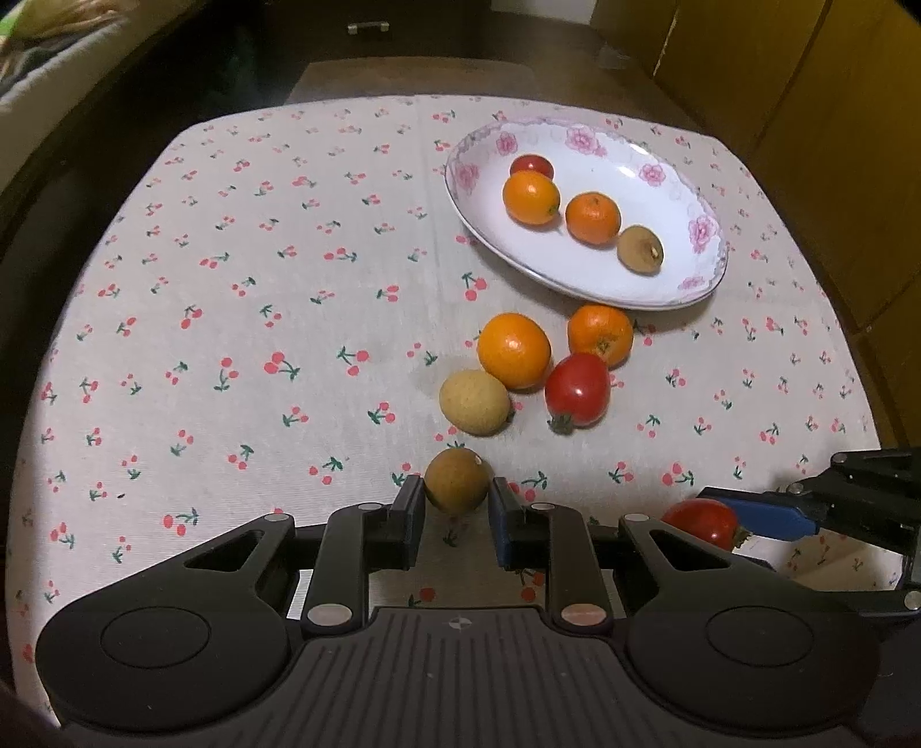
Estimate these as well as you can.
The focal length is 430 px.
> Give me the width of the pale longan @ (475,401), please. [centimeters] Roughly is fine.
About 3cm.
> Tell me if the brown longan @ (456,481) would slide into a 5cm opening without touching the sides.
Yes.
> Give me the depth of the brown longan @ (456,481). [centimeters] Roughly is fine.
About 15cm.
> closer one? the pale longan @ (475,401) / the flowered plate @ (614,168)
The pale longan.
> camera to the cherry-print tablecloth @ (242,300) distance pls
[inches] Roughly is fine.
About 8in.
